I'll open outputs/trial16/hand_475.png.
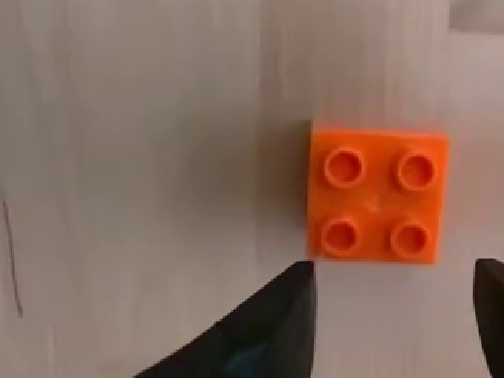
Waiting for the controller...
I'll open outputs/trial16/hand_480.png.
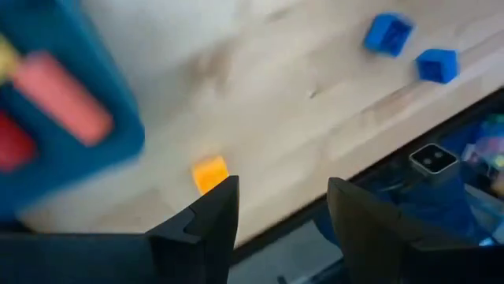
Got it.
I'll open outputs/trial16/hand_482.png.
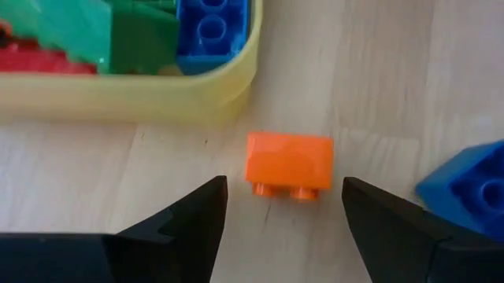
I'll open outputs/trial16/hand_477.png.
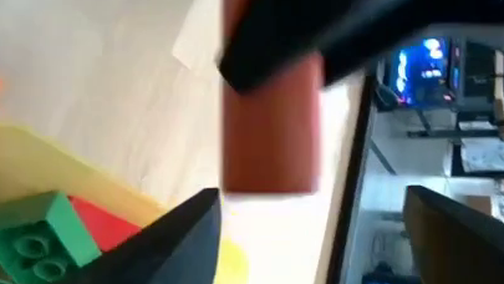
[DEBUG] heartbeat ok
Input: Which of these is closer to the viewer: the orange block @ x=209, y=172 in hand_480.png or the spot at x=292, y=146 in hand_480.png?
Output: orange block @ x=209, y=172 in hand_480.png
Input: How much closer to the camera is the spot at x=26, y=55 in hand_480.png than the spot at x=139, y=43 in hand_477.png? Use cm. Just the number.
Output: 10.1
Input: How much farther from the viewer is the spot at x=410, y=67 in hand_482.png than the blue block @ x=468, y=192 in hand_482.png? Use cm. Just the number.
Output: 3.1
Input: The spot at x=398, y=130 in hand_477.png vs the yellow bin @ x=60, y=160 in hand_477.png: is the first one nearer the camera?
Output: nope
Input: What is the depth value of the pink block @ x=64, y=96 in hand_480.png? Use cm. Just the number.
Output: 18.0
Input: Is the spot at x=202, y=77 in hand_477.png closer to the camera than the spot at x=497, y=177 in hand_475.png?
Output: nope
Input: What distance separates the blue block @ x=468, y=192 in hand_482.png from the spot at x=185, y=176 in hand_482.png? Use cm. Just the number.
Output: 12.2
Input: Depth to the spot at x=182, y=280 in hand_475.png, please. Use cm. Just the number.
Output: 14.5
